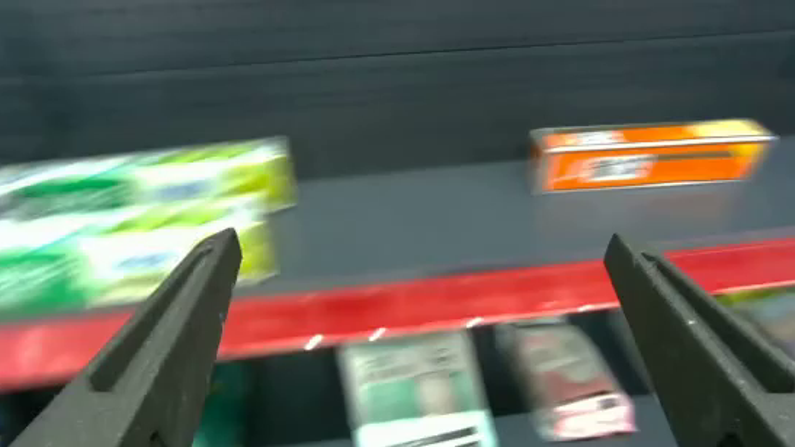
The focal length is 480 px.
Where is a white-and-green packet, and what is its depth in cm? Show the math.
Pixel: (413, 407)
Opposite edges: (352, 425), (485, 401)
Span in pixels = √((485 − 352)² + (425 − 401)²) = 135 px
True span ≈ 18.5 cm
Depth = focal length × true span ÷ span in pixels = 480 × 18.5 ÷ 135 = 65.8 cm
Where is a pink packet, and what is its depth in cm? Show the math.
Pixel: (564, 379)
Opposite edges: (526, 396), (605, 362)
Span in pixels = √((605 − 526)² + (396 − 362)²) = 86 px
True span ≈ 13.5 cm
Depth = focal length × true span ÷ span in pixels = 480 × 13.5 ÷ 86 = 75.3 cm
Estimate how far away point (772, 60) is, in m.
0.604
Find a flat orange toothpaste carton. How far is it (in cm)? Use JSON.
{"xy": [651, 154], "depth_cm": 39.5}
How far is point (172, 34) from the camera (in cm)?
51.6
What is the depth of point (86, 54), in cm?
52.1
